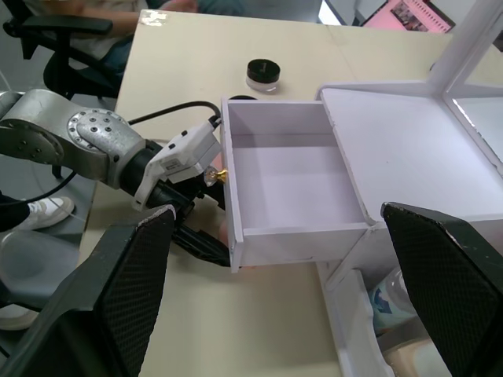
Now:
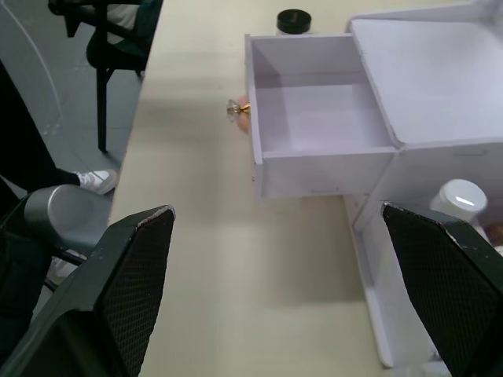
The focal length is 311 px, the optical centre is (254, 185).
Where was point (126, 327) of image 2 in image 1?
on the gripper
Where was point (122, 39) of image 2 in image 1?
[86, 66]
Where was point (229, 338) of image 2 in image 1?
out of view
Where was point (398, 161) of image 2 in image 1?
[370, 236]
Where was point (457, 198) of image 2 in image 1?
hidden
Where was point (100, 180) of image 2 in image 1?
[55, 206]
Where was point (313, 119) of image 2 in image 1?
[287, 183]
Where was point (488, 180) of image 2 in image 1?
hidden
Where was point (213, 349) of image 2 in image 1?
out of view
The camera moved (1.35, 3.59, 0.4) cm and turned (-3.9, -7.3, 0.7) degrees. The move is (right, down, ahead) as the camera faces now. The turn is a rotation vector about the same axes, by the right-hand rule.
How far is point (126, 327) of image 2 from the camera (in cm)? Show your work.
Match in image 1: it moves with the camera, so can't triangulate
Estimated depth: about 6.5 cm
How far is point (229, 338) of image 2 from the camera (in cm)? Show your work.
Match in image 1: out of view, so can't triangulate
Estimated depth: about 23.8 cm
